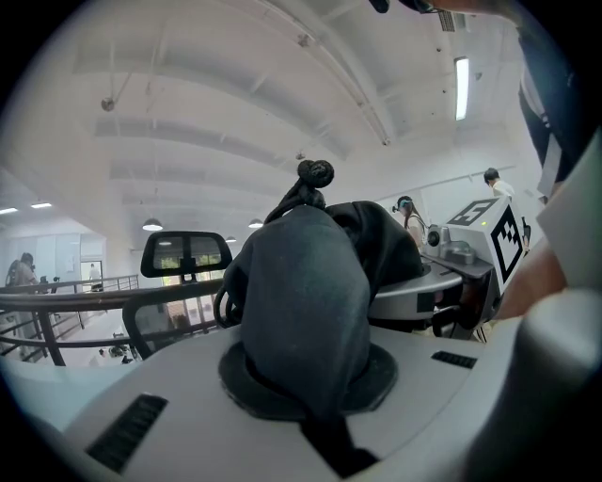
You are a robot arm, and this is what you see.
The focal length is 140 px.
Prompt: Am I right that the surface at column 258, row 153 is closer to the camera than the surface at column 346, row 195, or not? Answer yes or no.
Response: yes

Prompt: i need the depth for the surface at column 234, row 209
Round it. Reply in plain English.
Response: The depth is 4.9 meters.

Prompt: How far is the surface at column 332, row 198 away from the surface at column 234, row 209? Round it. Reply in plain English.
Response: About 3.5 meters, straight-line.

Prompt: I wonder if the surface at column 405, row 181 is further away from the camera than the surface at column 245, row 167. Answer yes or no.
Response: no

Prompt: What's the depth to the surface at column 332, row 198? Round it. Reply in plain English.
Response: 4.0 meters or so.

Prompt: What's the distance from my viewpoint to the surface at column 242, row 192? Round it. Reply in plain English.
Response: The depth is 4.3 meters.

